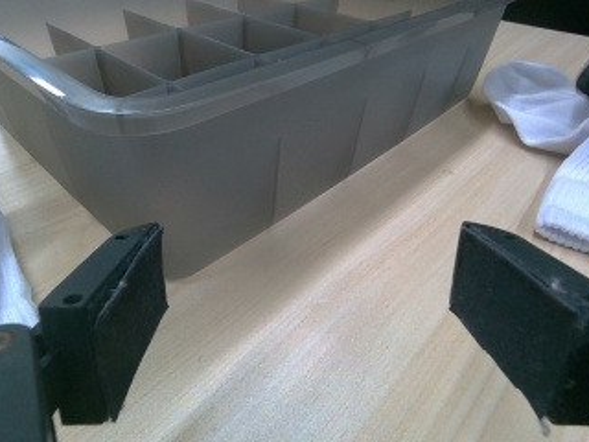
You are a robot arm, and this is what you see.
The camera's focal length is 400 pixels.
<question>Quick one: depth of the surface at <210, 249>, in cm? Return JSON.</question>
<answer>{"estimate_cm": 16.1}</answer>
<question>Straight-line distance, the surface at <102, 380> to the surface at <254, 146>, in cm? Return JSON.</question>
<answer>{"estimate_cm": 10.0}</answer>
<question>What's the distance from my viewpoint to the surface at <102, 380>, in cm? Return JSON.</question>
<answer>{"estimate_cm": 6.2}</answer>
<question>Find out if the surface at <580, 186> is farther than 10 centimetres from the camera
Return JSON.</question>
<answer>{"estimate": true}</answer>
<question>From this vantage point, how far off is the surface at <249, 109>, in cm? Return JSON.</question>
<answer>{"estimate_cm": 13.3}</answer>
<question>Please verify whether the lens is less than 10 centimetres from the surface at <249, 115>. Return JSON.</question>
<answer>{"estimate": false}</answer>
